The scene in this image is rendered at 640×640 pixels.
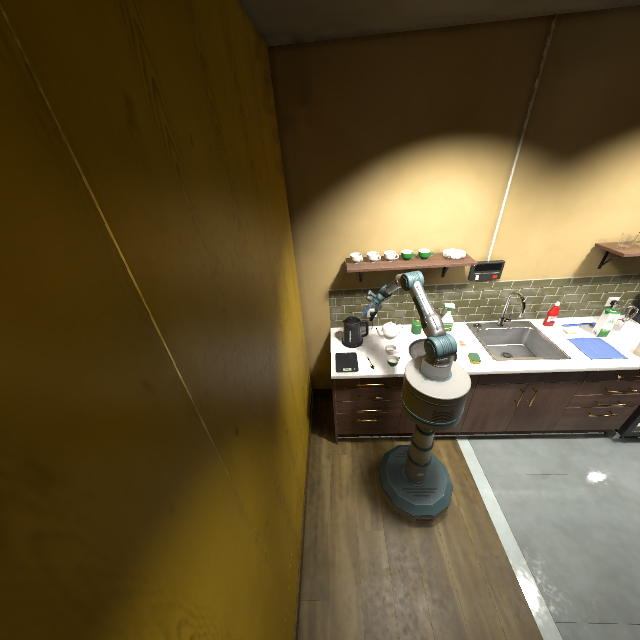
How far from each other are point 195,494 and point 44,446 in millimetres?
367

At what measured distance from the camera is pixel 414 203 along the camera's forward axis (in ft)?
6.19

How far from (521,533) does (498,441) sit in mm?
706

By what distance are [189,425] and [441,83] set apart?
2.09 m

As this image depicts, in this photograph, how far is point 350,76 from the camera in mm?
1534

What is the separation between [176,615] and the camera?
1.592ft

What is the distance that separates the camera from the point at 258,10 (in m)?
1.09

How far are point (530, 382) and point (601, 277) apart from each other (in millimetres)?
1059

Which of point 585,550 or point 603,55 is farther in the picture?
point 585,550

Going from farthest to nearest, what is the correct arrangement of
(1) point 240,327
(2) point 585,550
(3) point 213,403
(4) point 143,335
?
(2) point 585,550 → (1) point 240,327 → (3) point 213,403 → (4) point 143,335

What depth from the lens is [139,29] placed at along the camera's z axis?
458mm

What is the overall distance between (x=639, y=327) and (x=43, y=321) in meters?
3.43

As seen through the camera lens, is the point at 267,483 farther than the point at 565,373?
No

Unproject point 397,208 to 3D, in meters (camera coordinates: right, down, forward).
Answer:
(0.550, -0.791, 1.908)

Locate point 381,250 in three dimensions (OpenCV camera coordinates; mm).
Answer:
(475, -536, 2076)

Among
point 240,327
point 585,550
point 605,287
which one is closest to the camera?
point 240,327

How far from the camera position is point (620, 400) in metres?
2.07

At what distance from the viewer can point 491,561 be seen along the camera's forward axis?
5.682 feet

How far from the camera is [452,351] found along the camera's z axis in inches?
53.94

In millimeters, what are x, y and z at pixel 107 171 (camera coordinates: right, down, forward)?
(-299, -209, 379)

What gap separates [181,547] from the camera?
509 mm

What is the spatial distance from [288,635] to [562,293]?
9.653 ft

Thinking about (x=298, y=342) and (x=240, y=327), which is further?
(x=298, y=342)
